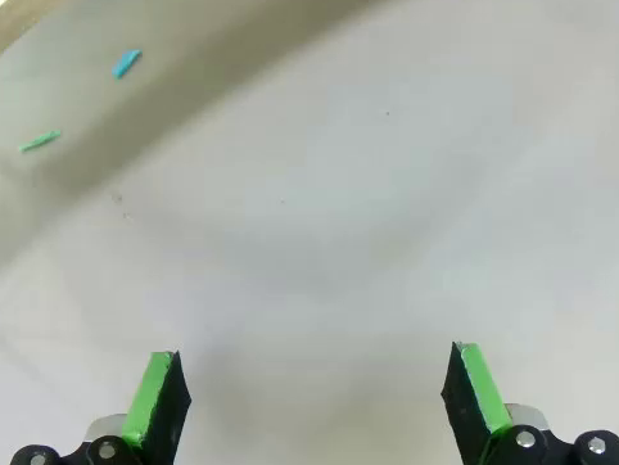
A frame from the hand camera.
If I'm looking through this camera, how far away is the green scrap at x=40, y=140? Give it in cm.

26.5

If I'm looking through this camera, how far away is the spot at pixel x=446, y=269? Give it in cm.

23.0

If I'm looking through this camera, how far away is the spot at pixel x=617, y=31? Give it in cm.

22.8

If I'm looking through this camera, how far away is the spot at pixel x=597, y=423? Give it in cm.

21.1

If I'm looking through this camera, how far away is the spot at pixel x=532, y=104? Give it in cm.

23.1

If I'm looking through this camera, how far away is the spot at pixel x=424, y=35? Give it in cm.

24.2

